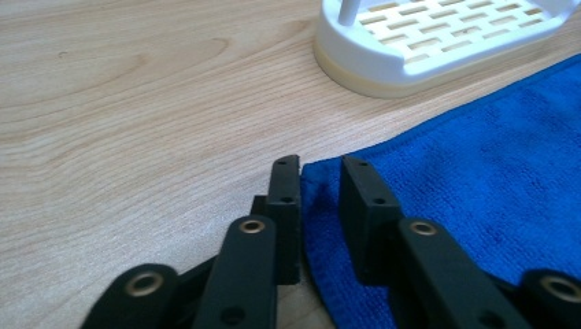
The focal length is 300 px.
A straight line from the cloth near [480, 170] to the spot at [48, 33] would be 21.5 centimeters long.
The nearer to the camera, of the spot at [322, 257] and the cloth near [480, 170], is the spot at [322, 257].
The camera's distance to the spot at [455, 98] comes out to 15.4 centimeters.
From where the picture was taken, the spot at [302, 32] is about 17.1 centimeters away.
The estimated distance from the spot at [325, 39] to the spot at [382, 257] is 10.8 centimeters.
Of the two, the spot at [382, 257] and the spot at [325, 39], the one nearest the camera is the spot at [382, 257].
